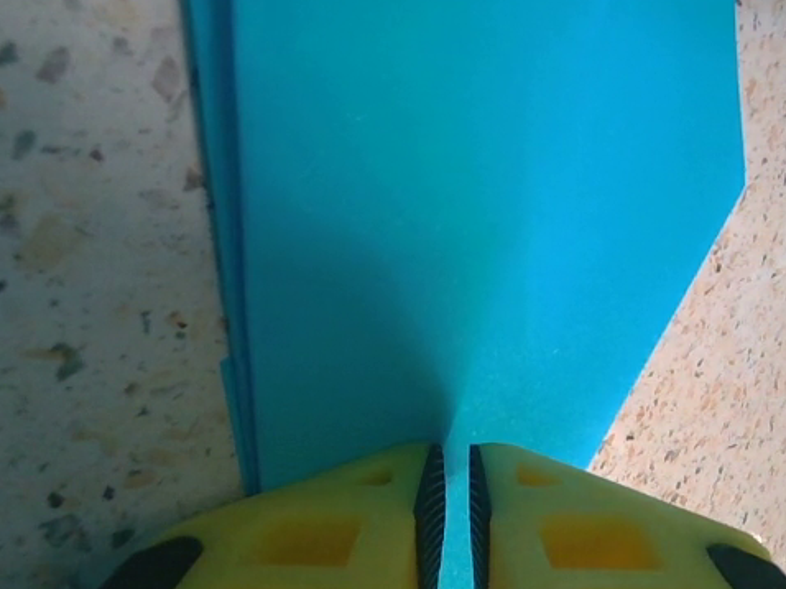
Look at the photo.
The remaining forward travel before the fingers are even with the creased teal paper sheet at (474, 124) is 0.6 inches.
The lateral and vertical move bringing the gripper in line with the creased teal paper sheet is 0.1 inches to the right and 1.9 inches up.
